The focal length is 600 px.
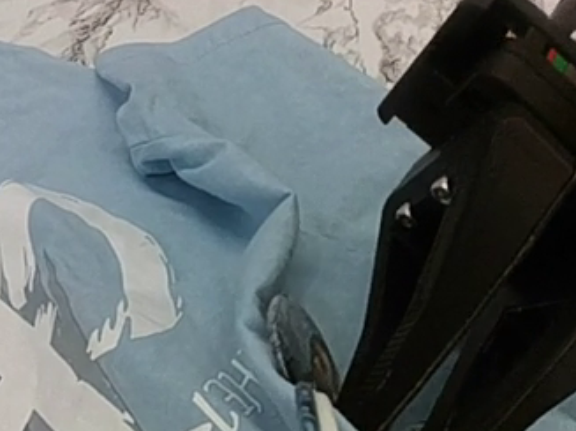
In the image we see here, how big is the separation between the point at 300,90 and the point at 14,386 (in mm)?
182

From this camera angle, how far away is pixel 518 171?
0.111 metres

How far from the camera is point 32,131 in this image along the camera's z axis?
10.06 inches

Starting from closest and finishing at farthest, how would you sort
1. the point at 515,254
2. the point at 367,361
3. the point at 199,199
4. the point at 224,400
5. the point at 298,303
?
the point at 515,254 < the point at 367,361 < the point at 224,400 < the point at 298,303 < the point at 199,199

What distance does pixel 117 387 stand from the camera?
182 mm

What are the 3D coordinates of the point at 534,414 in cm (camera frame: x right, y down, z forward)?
(5.1, 4.1, 11.1)

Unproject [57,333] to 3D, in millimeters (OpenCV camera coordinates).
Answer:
(-80, 39, 193)

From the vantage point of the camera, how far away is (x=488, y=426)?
0.111 m

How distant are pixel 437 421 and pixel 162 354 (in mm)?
103

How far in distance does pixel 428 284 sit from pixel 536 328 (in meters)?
0.028

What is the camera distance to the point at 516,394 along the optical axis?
0.112 m

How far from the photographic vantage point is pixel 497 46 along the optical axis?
12.2 centimetres

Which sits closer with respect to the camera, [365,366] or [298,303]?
[365,366]

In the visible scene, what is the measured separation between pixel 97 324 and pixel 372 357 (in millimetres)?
106

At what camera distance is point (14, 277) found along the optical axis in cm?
20.5

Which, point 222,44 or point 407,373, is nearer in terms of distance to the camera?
point 407,373

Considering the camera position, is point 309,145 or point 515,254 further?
point 309,145

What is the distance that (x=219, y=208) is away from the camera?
234 mm

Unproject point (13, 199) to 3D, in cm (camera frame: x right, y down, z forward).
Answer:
(-11.3, -0.8, 22.8)

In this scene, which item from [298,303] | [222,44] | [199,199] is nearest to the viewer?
[298,303]

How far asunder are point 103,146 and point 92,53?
0.078 meters

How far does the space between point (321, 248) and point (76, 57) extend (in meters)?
0.176

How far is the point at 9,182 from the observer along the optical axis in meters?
0.234
